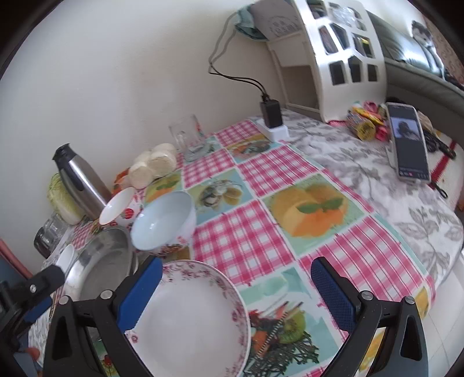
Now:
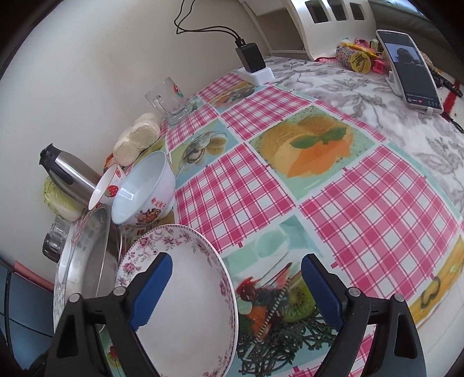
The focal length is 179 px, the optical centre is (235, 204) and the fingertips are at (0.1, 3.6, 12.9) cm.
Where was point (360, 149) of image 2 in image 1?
[351, 219]
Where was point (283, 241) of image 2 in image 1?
[283, 285]
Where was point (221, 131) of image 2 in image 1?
[237, 183]
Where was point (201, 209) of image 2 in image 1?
[216, 250]
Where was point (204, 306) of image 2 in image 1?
[216, 328]
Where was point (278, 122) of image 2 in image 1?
[289, 186]
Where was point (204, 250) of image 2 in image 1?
[221, 286]
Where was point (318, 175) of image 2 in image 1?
[315, 237]
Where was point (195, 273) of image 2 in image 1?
[209, 302]
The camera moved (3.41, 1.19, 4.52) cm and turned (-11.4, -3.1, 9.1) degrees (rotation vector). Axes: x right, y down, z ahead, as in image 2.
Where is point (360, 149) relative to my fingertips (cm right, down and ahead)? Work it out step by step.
Match in image 1: (351, 219)
Lens distortion: too large to triangulate
Depth by eye ≈ 14.6 cm
Right of the camera ≈ 13.1 cm
Down from the camera ≈ -5.7 cm
From the fingertips = (right, down, depth) - fingertips = (13.1, -5.7, 14.6) - (0.1, 3.6, 12.9) = (13.0, -9.3, 1.7) cm
Between the fingers? no
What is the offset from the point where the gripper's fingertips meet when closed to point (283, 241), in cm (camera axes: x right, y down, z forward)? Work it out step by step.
Match in image 1: (283, 285)
Lens distortion: too large to triangulate
Depth by eye ≈ 14.3 cm
Right of the camera ≈ 4.0 cm
Down from the camera ≈ 3.1 cm
From the fingertips = (right, down, depth) - fingertips = (4.0, 3.1, 14.3) - (0.1, 3.6, 12.9) = (3.9, -0.5, 1.4) cm
Between the fingers? maybe
